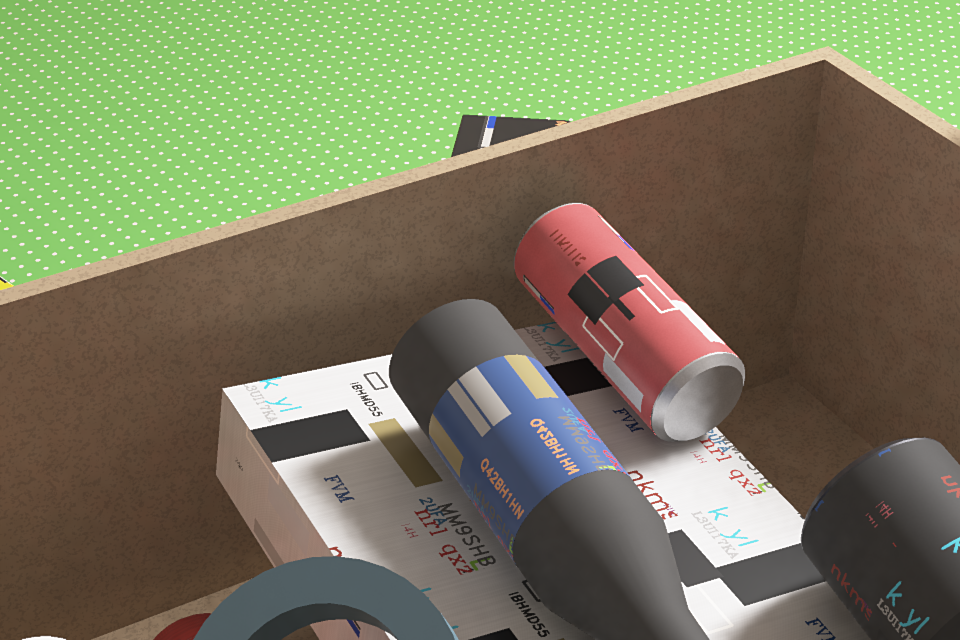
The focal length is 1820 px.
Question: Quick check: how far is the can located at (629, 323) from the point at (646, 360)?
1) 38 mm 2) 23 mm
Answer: 2

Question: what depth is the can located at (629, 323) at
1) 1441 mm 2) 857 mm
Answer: 2

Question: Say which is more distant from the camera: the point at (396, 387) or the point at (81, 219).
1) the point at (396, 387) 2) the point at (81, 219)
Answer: 2

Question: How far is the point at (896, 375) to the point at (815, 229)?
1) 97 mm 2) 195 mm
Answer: 1

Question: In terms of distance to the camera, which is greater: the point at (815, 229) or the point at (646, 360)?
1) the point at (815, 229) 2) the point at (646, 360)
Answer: 1

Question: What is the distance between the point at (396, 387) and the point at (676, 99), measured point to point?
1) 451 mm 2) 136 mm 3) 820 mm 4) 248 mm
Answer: 4

